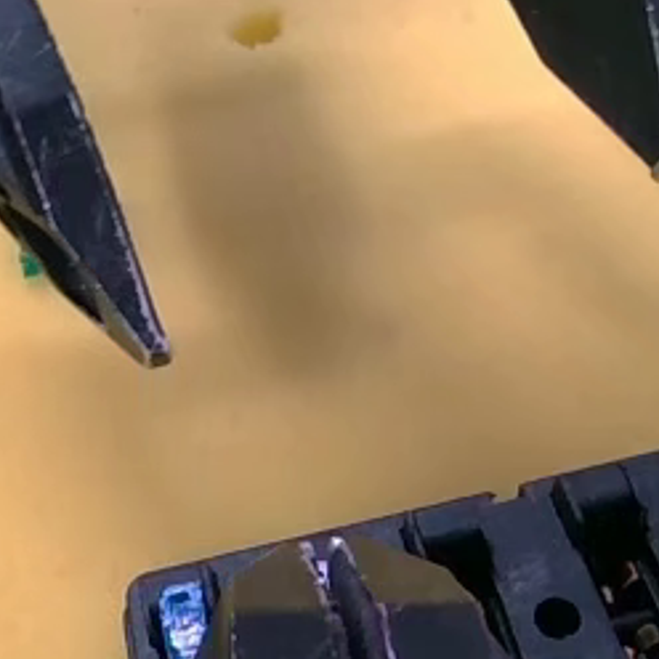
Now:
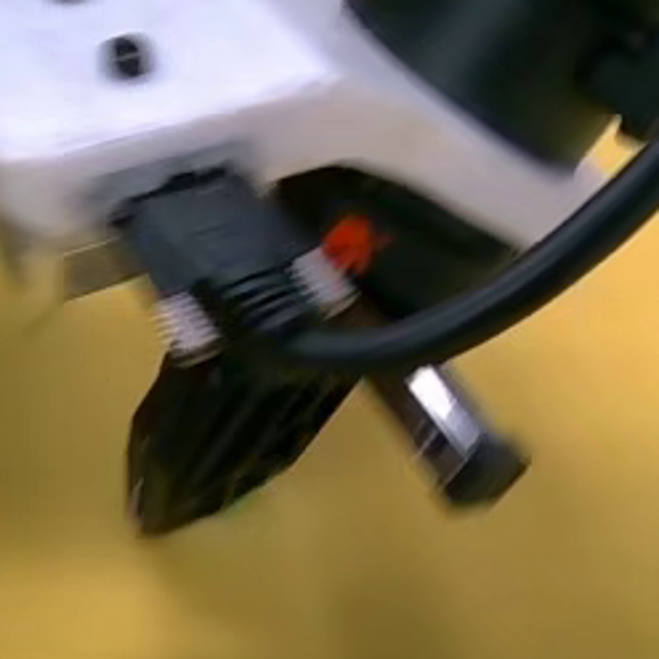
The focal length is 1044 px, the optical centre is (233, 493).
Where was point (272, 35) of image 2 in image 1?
out of view
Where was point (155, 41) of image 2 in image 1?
out of view
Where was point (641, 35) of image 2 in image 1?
out of view
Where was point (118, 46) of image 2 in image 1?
out of view
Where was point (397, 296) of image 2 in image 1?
out of view
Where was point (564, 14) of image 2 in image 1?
out of view
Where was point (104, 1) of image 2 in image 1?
out of view
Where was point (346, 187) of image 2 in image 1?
out of view
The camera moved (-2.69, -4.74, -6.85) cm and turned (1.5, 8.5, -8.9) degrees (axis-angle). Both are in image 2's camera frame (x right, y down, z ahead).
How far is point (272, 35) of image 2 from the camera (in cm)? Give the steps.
In image 1: out of view, so can't triangulate
Depth by eye ≈ 14.1 cm
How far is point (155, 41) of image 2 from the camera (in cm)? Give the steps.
In image 1: out of view, so can't triangulate
Depth by eye ≈ 13.9 cm
